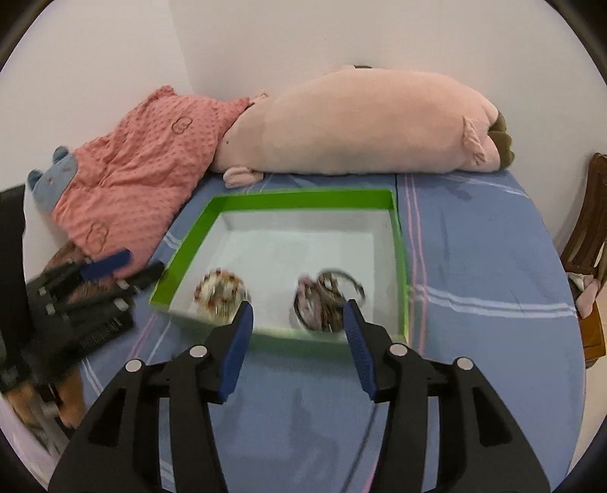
Compare the point at (x=226, y=218) with the point at (x=167, y=358): which one is closer to the camera? -> The point at (x=167, y=358)
For this image, is the camera closer to the point at (x=321, y=231) or not, when compared with the point at (x=387, y=195)? True or false? -> False
From this vantage point, how far off is the point at (x=390, y=204)? -> 29.0 cm
Quick one: depth of the point at (x=404, y=86)? -> 32.4 cm
distance camera the point at (x=454, y=337) -> 20.7 cm
